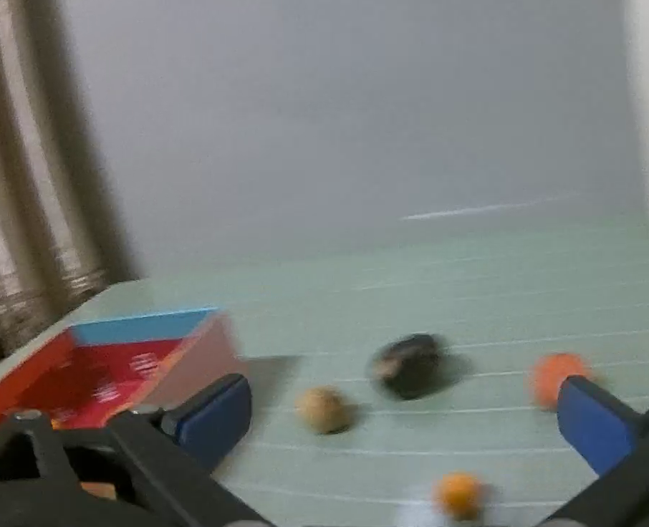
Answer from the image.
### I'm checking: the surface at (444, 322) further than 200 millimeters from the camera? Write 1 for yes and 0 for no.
1

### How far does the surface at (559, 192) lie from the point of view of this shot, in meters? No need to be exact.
about 0.49 meters

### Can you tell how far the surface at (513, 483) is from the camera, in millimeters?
about 211 millimeters

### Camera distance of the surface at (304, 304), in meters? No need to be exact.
about 0.48 meters

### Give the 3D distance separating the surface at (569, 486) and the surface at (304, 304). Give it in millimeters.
about 316 millimeters

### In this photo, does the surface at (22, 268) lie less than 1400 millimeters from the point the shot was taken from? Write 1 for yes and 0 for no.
1

